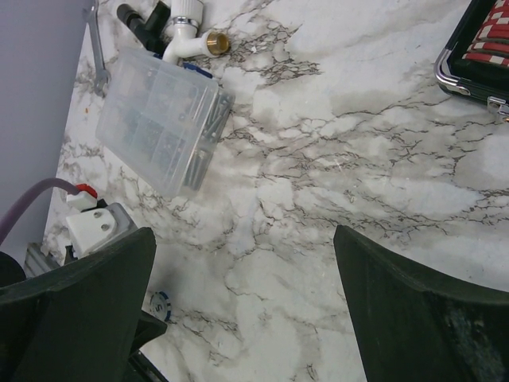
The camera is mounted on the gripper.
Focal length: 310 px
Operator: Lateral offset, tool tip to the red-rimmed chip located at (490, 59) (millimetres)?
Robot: For the red-rimmed chip located at (490, 59): 134mm right.
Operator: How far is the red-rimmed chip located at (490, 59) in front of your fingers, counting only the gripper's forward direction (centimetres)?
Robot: About 8.1cm, forward only.
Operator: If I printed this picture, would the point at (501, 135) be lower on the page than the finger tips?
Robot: No.
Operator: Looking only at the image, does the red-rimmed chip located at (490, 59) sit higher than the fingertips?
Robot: Yes.
